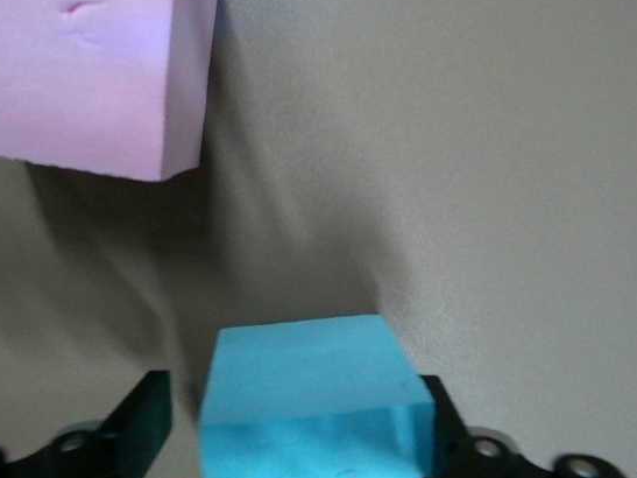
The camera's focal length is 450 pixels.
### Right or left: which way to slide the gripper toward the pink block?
left

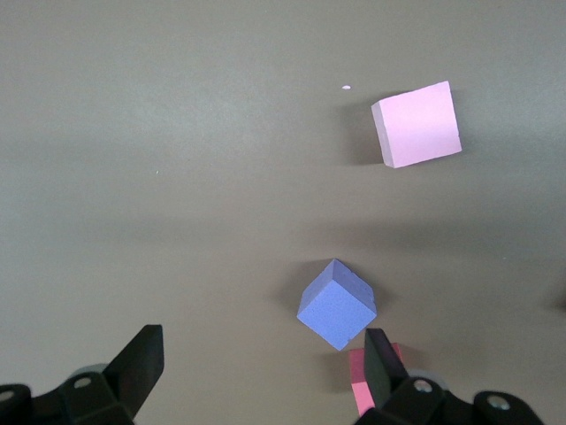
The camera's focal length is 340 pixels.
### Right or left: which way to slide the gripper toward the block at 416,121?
right

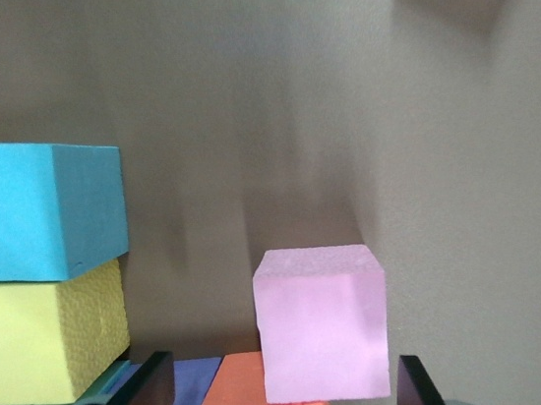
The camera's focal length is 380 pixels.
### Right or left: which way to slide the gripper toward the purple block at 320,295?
right

